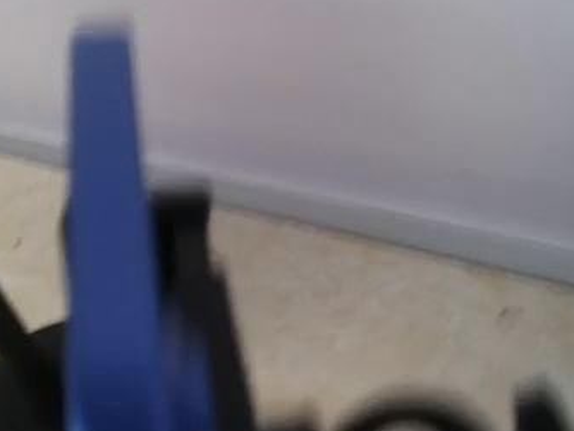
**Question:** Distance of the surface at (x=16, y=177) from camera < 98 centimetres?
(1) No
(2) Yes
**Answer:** (2)

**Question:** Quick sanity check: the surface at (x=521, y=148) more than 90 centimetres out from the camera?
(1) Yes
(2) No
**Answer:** (2)

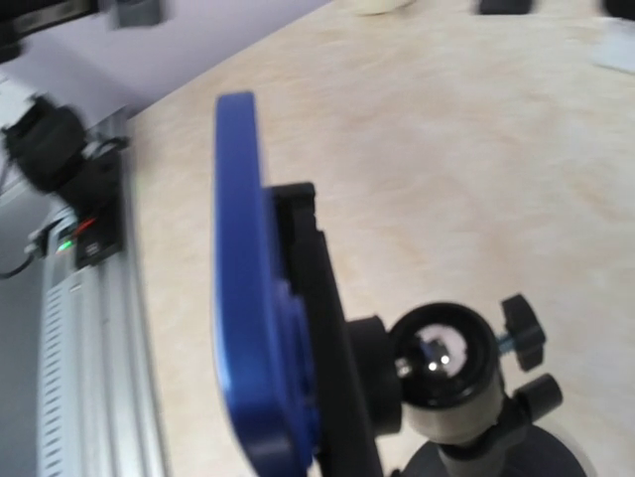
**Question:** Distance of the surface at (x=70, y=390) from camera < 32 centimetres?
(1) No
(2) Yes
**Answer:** (1)

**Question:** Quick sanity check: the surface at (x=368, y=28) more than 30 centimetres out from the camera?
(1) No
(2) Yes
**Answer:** (2)

